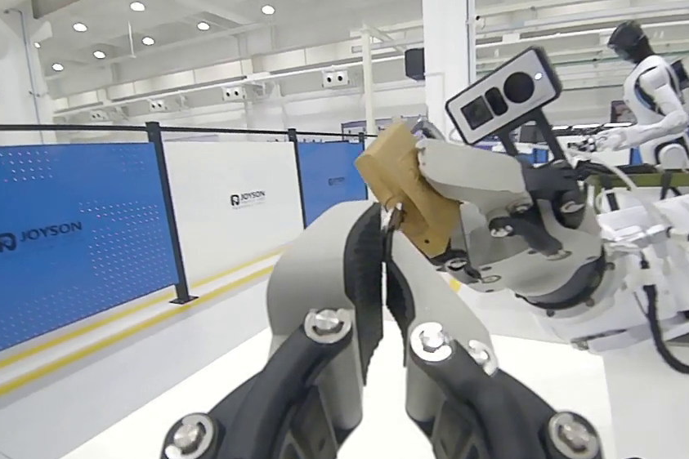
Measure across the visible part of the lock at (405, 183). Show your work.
Actual span ~ 4.9 cm
Endpoints: (376, 138), (448, 248)
Span in pixels = sqrt((448 - 376)**2 + (248 - 138)**2) = 131 px
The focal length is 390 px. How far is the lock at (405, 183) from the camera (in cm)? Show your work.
Distance from the camera = focal length * actual span / span in pixels = 390 * 4.9 / 131 = 14.6 cm
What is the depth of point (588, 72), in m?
5.86
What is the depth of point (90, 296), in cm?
206.0
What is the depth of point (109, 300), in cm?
216.4
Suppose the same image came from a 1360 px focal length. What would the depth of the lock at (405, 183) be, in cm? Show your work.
Distance from the camera = focal length * actual span / span in pixels = 1360 * 4.9 / 131 = 50.9 cm
